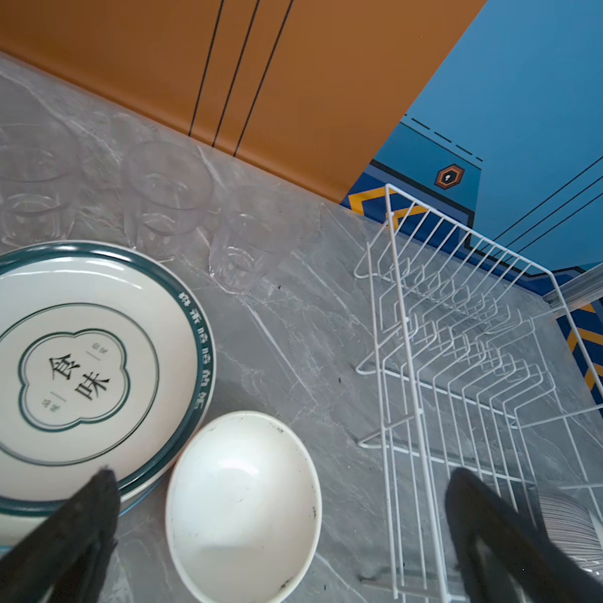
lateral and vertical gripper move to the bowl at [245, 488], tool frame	32 mm left, then 183 mm down
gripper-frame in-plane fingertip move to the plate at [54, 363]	170 mm left, then 68 mm down
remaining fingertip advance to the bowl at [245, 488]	130 mm
